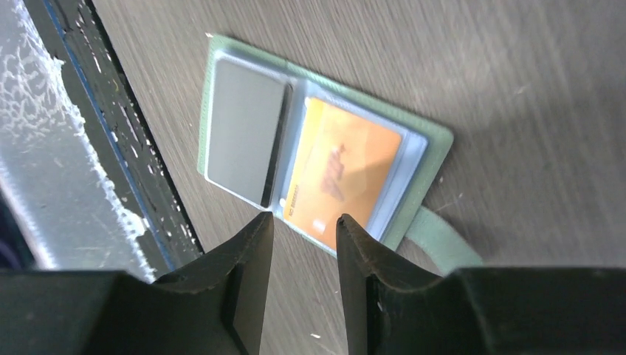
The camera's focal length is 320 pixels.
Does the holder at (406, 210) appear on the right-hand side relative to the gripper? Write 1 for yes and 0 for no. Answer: 1
